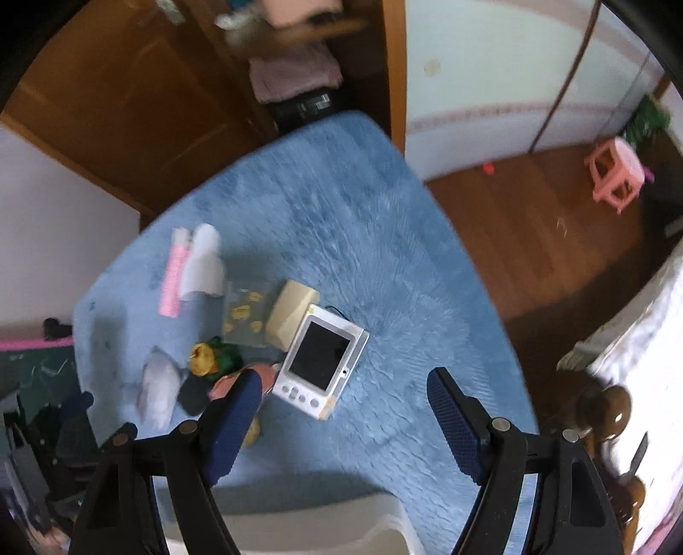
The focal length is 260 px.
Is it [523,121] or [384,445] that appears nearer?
[384,445]

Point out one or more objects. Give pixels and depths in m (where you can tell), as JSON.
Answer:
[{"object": "cream box", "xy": [290, 314], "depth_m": 0.204}, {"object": "pink stool", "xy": [615, 175]}, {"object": "wooden floor", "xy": [534, 239], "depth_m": 0.823}]

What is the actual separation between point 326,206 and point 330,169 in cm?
4.8

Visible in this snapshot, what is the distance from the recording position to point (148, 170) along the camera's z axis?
2.897 ft

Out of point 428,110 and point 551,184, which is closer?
point 428,110

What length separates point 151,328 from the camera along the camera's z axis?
0.872 ft

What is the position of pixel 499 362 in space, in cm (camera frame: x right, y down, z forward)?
(13.6, 5.3, 20.1)

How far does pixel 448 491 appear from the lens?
187 millimetres

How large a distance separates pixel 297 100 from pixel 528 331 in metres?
1.078

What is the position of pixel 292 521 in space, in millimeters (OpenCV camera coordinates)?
(-51, 210, 184)

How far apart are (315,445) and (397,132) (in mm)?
708

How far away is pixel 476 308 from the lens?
21.2 centimetres

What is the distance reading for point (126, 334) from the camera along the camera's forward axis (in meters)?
0.274

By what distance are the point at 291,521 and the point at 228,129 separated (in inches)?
52.05

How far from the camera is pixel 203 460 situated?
2.40 inches

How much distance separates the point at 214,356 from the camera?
0.697 ft

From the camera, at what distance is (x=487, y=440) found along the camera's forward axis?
6.5cm

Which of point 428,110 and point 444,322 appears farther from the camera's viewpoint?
point 428,110
